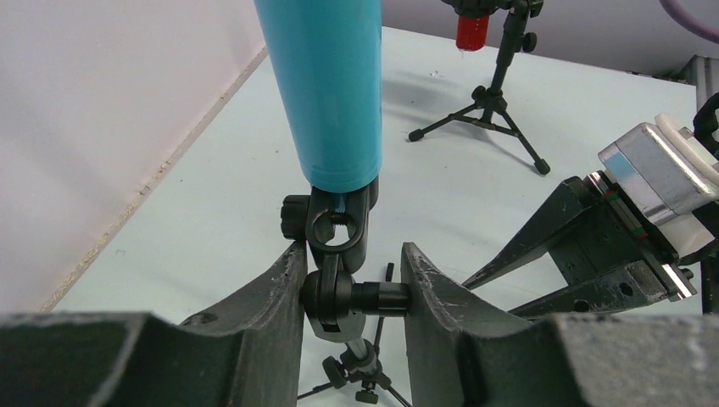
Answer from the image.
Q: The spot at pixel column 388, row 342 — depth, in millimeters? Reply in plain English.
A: From the viewpoint of this photo, the spot at pixel column 388, row 342 is 401 mm away.
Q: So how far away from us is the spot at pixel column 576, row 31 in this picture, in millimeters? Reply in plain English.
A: The range from the camera to the spot at pixel column 576, row 31 is 634 mm.
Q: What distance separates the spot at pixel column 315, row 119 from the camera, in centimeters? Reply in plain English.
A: The distance between the lens and the spot at pixel column 315, row 119 is 10.8 cm.
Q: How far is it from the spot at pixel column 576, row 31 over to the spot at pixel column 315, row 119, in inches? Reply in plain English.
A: The distance from the spot at pixel column 576, row 31 to the spot at pixel column 315, row 119 is 28.0 in.
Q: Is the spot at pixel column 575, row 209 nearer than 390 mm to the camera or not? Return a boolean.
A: true
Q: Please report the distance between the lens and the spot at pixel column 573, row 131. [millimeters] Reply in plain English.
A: The spot at pixel column 573, row 131 is at a depth of 538 mm.
